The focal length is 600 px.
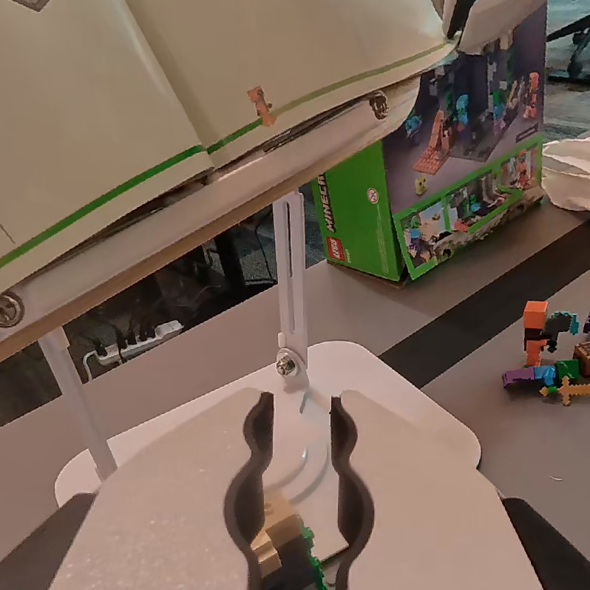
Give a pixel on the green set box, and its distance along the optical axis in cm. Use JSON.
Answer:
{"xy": [449, 160], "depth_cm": 49.5}

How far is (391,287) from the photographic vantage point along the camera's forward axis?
0.499 m

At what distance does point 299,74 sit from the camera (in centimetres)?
27.0

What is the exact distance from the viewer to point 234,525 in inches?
3.36

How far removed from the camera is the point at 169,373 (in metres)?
0.448

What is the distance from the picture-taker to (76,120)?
8.11 inches
